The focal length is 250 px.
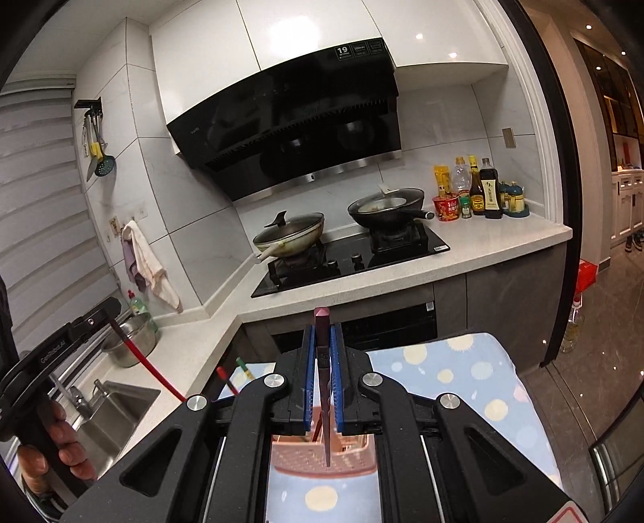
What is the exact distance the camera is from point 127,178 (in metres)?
0.681

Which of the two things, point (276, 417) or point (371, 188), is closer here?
point (276, 417)

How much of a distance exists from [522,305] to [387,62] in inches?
40.33

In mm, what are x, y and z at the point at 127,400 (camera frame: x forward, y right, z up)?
(523, -617, -408)

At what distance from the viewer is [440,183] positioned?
1096mm

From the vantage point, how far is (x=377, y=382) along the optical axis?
0.074 m

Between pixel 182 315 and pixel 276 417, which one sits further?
pixel 182 315

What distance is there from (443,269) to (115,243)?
1.279m

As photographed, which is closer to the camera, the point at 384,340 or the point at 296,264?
the point at 384,340

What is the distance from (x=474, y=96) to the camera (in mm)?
900

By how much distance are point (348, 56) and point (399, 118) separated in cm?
50.7

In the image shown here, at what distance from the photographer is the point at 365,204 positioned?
3.137 feet

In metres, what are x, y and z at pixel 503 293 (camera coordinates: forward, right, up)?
(0.723, 0.643, -0.081)

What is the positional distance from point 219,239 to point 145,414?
2.696 ft

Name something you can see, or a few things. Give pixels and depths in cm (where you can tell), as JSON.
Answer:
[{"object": "pink holder", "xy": [322, 455]}, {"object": "dark maroon chopstick", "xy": [324, 402]}, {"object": "blue dotted cloth", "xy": [463, 370], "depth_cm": 41.8}]

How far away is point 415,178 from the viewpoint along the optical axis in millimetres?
1138

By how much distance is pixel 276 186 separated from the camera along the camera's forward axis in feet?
3.810

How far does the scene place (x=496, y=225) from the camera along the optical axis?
830 mm
